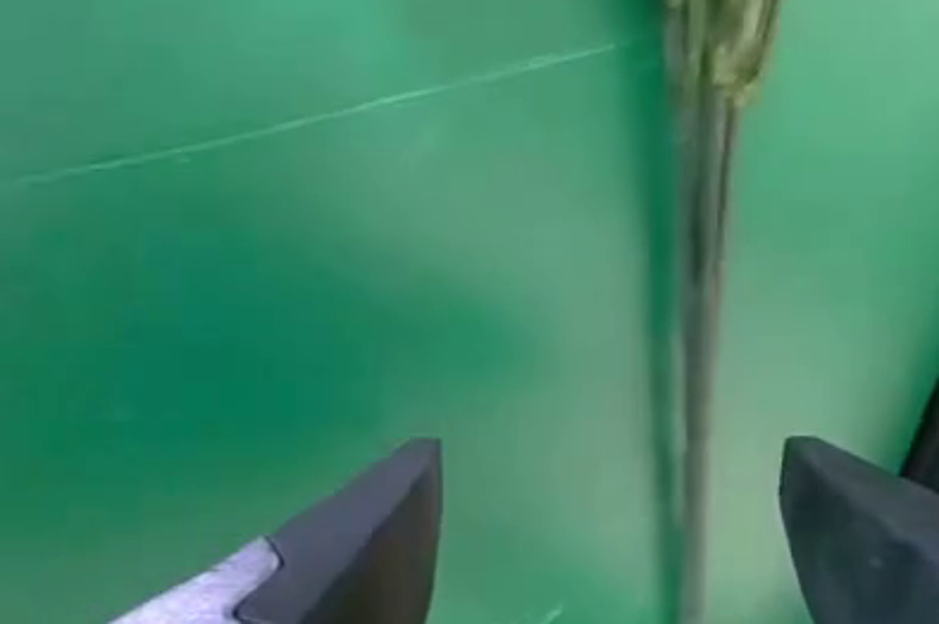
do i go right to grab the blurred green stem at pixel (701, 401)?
yes

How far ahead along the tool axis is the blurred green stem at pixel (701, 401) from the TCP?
Approximately 4.7cm.

